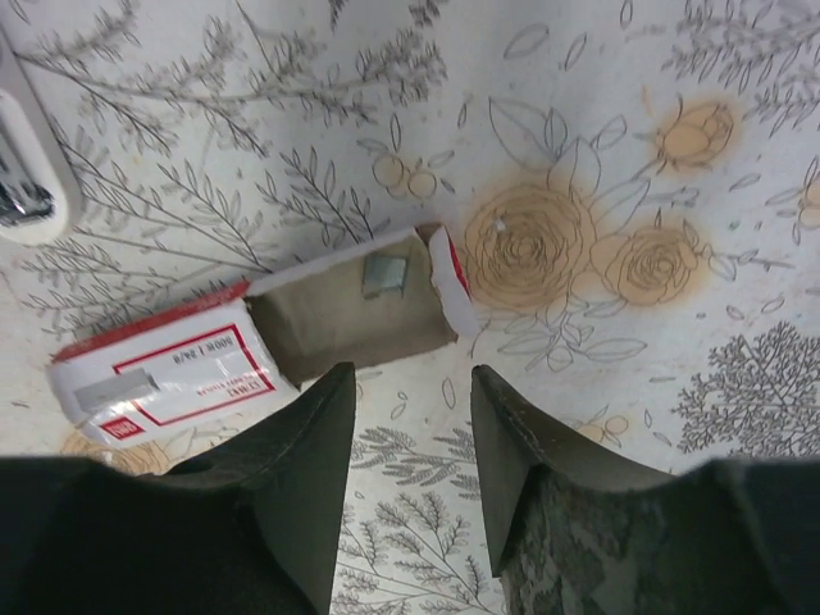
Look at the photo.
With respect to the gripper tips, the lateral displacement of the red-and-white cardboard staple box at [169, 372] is 74 millimetres to the left.
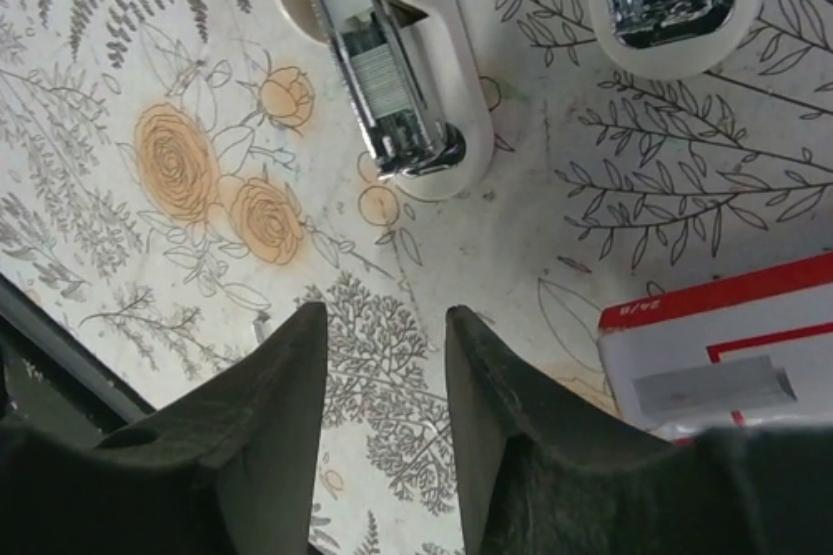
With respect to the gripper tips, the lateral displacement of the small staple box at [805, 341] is 70 millimetres to the right.
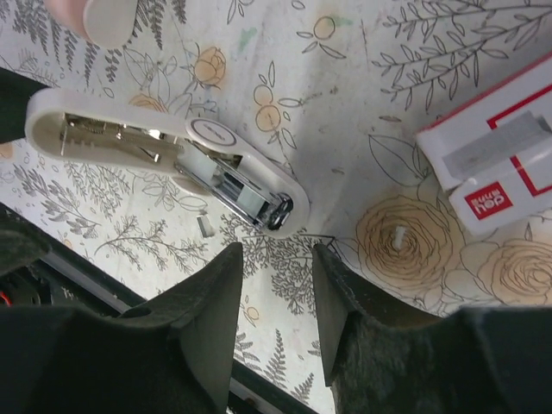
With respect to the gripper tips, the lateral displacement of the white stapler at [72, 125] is 73 millimetres to the left.
